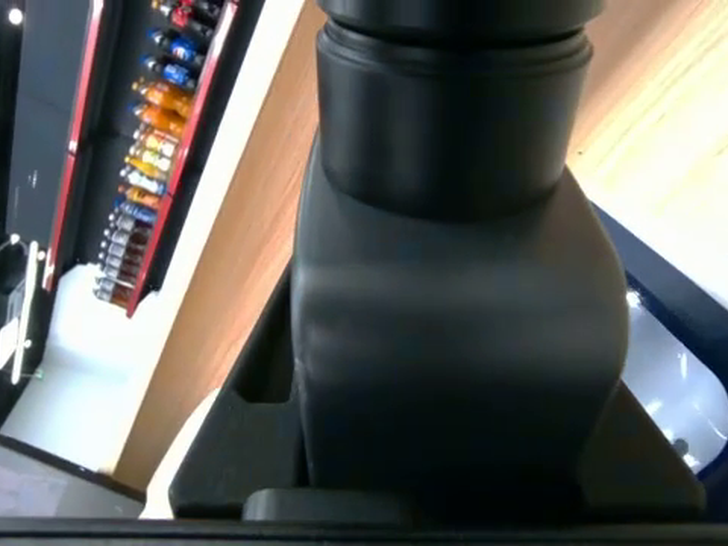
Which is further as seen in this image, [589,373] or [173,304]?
[173,304]

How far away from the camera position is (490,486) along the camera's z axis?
0.219 ft

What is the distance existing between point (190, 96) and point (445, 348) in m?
1.94

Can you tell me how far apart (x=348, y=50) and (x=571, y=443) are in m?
0.05

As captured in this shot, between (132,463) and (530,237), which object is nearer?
(530,237)

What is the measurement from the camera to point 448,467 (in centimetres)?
6.5

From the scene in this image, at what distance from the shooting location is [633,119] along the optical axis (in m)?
0.24

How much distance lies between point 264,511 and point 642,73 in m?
0.27

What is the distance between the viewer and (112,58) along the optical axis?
5.792 ft

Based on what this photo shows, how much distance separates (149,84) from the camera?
5.789 ft

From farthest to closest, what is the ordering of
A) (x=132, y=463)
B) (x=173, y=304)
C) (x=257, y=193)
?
(x=132, y=463)
(x=173, y=304)
(x=257, y=193)

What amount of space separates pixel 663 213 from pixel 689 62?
7.4 centimetres

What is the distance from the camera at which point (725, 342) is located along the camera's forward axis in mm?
102

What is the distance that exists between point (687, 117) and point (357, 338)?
0.22m

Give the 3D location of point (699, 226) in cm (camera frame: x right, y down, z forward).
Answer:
(13.0, -1.8, 19.0)

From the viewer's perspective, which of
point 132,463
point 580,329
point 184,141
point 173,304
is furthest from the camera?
point 184,141

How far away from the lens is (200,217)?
0.35 metres

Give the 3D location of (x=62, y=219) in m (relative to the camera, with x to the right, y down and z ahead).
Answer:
(-1.211, -0.216, 2.028)

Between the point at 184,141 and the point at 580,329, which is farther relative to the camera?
the point at 184,141

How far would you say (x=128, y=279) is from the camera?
7.071 ft

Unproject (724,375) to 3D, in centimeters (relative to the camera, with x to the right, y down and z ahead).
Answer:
(7.3, 2.1, 10.0)

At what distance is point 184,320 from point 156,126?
162.0 cm

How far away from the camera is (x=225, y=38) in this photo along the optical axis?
1644mm
